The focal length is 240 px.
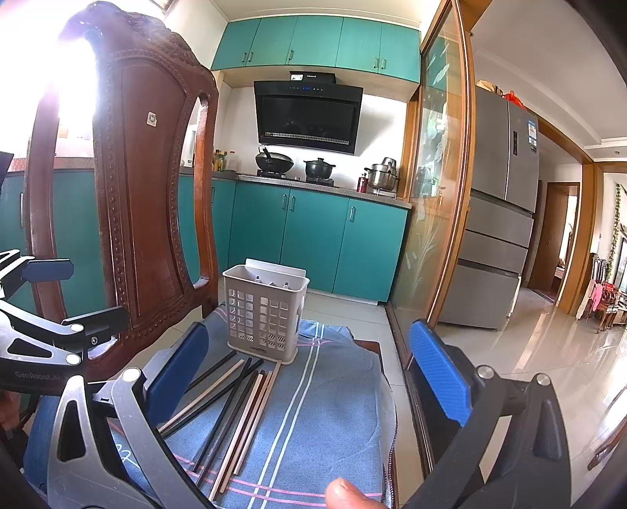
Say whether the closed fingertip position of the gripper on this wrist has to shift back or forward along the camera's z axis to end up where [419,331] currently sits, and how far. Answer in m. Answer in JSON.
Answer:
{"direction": "back", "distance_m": 0.029}

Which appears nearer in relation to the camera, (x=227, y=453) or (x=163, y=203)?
(x=227, y=453)

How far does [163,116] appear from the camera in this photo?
31.3cm

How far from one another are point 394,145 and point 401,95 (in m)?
0.517

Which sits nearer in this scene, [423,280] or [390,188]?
[423,280]

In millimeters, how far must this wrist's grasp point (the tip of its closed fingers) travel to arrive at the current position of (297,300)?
262

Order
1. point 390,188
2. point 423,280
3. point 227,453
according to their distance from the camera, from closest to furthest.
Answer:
point 227,453
point 423,280
point 390,188

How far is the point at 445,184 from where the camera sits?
1.024m

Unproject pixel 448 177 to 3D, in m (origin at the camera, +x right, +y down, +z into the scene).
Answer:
(0.669, -0.370, 0.991)

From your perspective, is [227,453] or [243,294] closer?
[227,453]

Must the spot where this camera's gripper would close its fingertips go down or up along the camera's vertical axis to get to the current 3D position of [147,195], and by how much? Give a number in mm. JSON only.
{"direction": "up", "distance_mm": 130}

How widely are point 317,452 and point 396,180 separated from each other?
2.096 meters

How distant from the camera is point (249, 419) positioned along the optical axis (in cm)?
27.7

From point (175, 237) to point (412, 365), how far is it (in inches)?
46.09

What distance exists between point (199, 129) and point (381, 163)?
191.2cm

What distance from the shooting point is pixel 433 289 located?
3.199 feet

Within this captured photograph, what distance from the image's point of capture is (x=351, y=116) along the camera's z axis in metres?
1.750

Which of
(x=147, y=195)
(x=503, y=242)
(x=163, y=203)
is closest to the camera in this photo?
(x=147, y=195)

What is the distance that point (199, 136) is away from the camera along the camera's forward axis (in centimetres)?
44.9

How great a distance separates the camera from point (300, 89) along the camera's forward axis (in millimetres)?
1641

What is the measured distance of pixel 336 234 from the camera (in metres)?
1.710

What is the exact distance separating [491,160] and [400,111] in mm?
1061

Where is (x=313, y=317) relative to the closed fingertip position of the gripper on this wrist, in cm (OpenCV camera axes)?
(2.1, 36.4, 135.3)

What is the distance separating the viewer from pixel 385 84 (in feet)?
5.314

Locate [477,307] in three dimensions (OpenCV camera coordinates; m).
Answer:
(1.280, 0.407, 1.494)

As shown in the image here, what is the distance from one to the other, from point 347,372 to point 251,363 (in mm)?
178

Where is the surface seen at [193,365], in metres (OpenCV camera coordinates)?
(-0.052, 0.050, 0.089)
